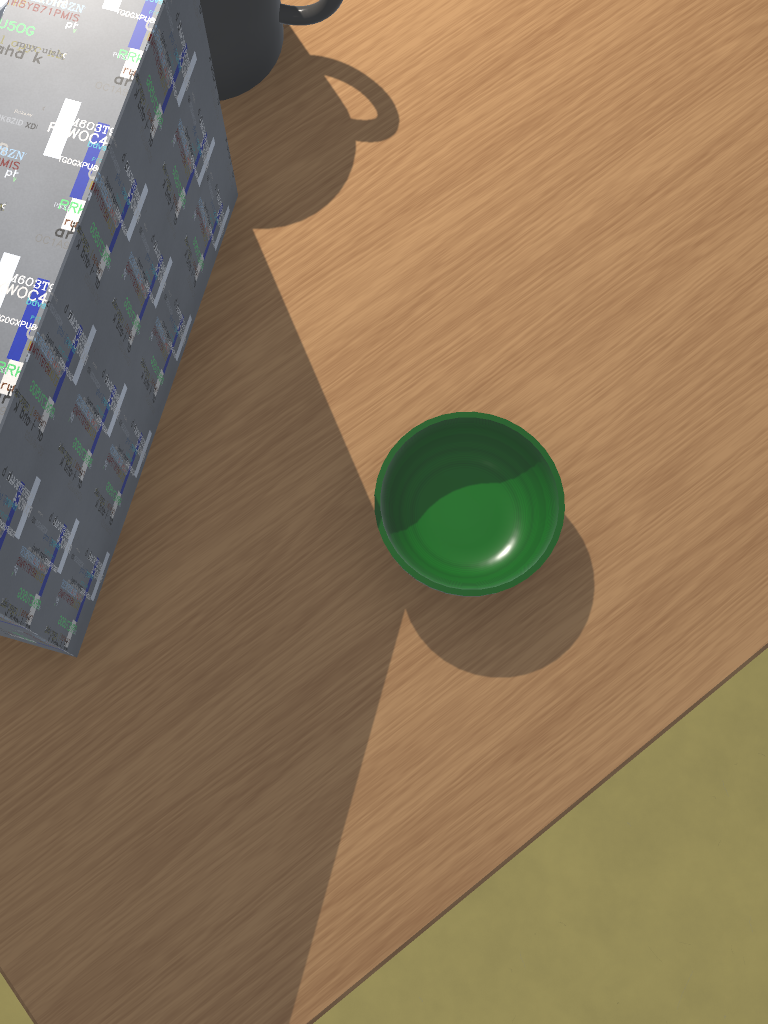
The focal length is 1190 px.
Would you say the bowl located at [469, 503] lies more than 20 cm from where the camera is? (yes/no)

yes

What is the depth value of the spot at pixel [133, 495]? In centimetres, please.

60.5 cm

Given 30 cm, is the spot at pixel [256, 26] nearer the camera than that? (yes/no)

no

Can you tell if the spot at pixel [107, 66] is more than 75 cm away from the camera? (yes/no)

no

